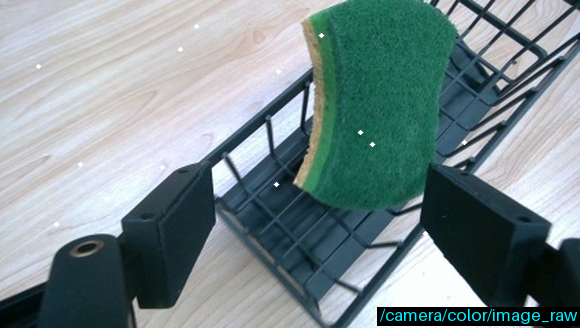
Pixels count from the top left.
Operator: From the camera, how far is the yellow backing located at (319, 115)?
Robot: 138 millimeters
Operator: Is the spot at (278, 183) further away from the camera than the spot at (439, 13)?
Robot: Yes
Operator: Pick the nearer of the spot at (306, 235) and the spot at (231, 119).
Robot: The spot at (306, 235)
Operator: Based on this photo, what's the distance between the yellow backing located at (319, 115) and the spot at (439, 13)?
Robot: 74 millimeters
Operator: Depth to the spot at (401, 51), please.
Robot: 133 millimeters
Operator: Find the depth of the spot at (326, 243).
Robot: 201 millimeters
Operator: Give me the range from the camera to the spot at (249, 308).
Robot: 209 millimeters
